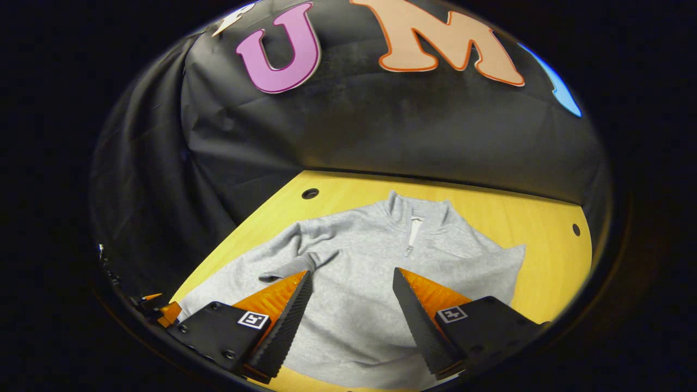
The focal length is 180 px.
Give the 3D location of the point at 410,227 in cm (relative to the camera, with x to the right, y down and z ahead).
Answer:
(12.5, 6.4, 34.0)

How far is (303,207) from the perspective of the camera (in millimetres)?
490

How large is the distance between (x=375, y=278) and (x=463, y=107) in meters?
0.431

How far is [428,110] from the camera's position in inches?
12.30

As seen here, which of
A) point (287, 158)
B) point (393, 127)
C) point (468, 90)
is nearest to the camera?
point (468, 90)

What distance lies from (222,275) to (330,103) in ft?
1.756

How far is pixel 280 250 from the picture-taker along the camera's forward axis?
35.0 centimetres

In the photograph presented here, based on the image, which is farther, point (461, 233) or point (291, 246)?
point (291, 246)

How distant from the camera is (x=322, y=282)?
26.8cm

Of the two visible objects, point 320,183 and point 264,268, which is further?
point 320,183

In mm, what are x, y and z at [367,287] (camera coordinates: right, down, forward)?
(30, 163, 253)

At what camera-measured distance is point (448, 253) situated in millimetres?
258

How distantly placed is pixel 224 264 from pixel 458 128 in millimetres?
676

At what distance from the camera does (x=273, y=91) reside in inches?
14.22

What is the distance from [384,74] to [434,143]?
0.219 meters

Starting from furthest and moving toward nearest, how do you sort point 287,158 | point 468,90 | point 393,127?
point 287,158, point 393,127, point 468,90

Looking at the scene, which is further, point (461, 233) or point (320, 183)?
point (320, 183)

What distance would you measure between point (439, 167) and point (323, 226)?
33.4 cm

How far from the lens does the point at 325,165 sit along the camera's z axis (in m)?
0.564

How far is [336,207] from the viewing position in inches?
18.18

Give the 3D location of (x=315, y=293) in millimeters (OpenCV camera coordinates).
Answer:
(-57, 175, 250)

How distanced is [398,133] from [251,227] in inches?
19.55

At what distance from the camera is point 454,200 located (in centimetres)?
37.7
